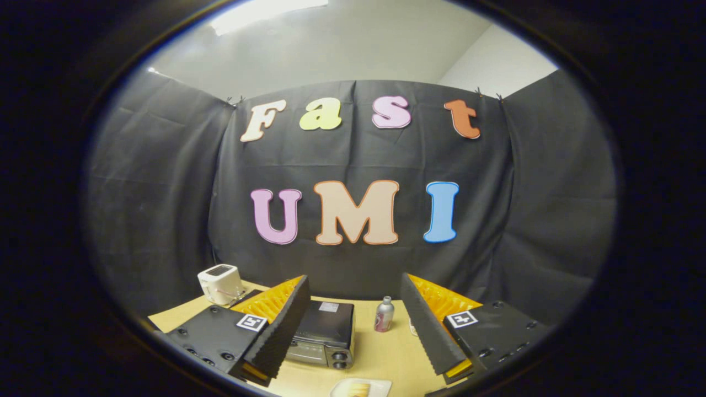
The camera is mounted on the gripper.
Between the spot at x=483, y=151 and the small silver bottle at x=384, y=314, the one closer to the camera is the small silver bottle at x=384, y=314.
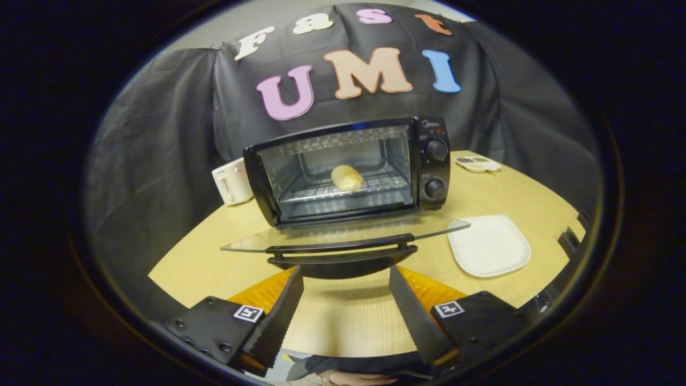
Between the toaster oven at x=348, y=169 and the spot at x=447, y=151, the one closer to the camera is the spot at x=447, y=151.
